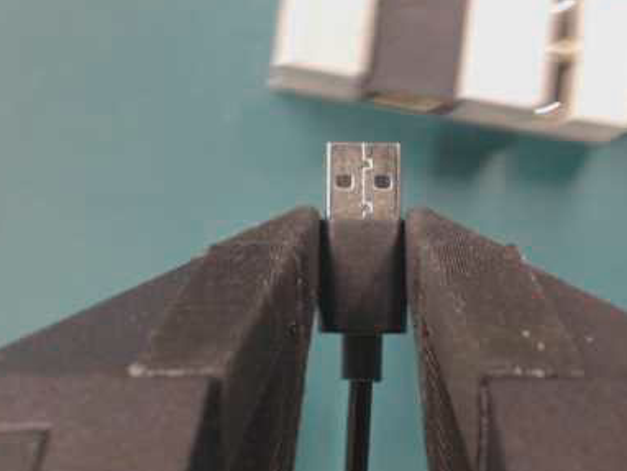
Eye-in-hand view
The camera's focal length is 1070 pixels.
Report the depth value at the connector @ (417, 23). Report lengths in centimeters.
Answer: 17.9
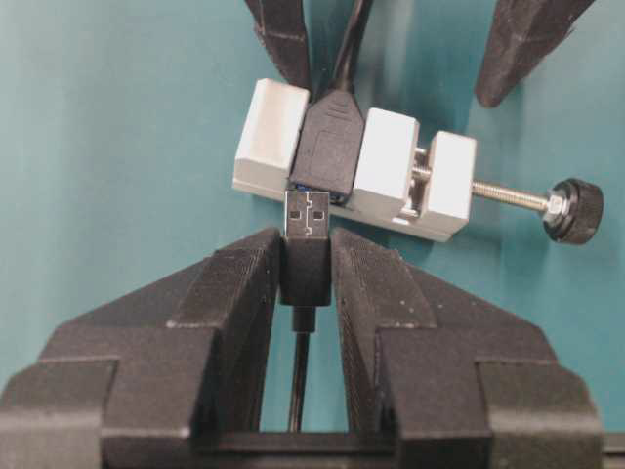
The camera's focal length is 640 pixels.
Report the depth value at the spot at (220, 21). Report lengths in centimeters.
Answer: 19.0
